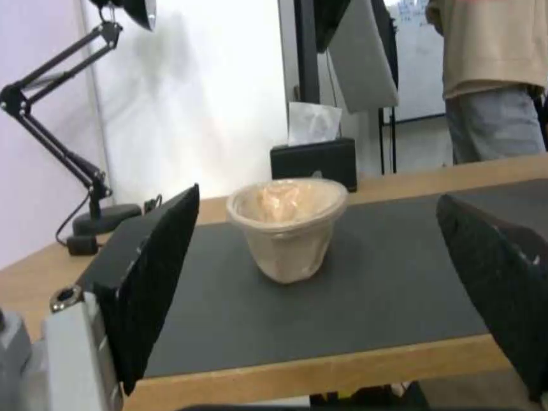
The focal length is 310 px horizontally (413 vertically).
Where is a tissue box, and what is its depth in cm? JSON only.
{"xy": [326, 160], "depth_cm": 72.3}
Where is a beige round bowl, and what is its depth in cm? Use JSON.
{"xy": [278, 243], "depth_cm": 32.2}
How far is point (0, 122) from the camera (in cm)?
85.2
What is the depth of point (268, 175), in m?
0.902
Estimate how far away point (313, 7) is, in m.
0.965
